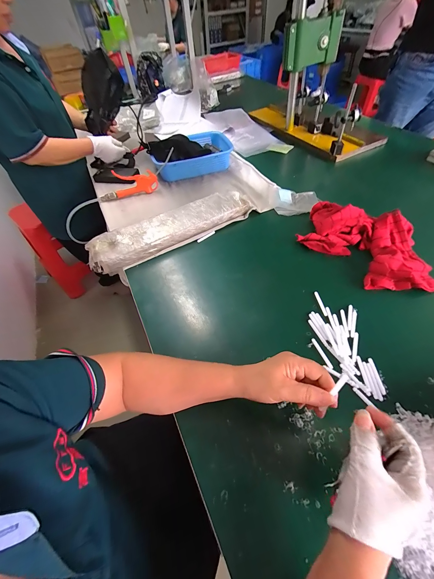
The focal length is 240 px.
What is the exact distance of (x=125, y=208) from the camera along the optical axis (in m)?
0.774

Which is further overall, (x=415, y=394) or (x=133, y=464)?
(x=133, y=464)

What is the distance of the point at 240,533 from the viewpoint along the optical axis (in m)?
0.298

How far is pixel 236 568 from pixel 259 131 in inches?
51.76

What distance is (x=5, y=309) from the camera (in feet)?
5.092

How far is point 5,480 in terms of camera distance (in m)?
0.177

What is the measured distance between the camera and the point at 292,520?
300 mm

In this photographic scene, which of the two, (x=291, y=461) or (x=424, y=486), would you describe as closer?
(x=424, y=486)

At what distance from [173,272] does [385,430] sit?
463mm

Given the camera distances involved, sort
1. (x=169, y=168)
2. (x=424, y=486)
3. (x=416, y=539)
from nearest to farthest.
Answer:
(x=424, y=486), (x=416, y=539), (x=169, y=168)

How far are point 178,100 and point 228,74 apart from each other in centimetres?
68.2

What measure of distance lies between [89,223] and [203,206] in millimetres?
465

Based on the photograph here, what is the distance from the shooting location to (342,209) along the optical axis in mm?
593

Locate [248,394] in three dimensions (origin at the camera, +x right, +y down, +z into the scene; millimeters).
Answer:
(42, 140, 318)

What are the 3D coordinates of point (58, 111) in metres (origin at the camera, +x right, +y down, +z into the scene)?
(-0.478, -0.535, 0.715)

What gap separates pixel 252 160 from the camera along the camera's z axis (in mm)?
985

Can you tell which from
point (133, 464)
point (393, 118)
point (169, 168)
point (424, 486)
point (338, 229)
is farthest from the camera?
point (393, 118)

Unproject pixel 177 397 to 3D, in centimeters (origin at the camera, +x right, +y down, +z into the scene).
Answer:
(-5.8, 15.6, 34.5)

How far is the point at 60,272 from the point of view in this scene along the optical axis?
1537 mm

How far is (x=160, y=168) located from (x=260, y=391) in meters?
0.748

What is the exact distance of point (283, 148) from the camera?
945 millimetres

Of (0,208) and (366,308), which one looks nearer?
(366,308)

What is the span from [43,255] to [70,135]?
981mm
